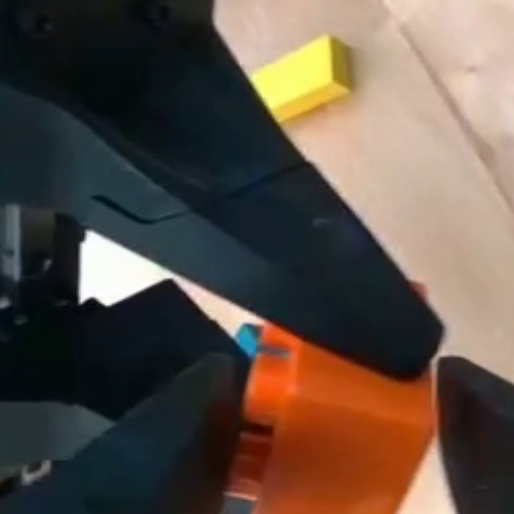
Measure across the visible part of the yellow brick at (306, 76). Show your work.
Real size ≈ 2.8 cm
Opposite edges: (294, 52), (320, 104)
Apparent size = √((320 - 294)² + (104 - 52)²) = 58 px
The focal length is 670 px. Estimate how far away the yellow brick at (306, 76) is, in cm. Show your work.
Depth = focal length · real size / apparent size = 670 · 2.8 / 58 = 32.3 cm
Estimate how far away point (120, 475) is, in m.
0.066
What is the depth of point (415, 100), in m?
0.273
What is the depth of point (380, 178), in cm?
28.0
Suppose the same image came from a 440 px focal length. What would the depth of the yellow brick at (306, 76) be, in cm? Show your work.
Depth = focal length · real size / apparent size = 440 · 2.8 / 58 = 21.2 cm
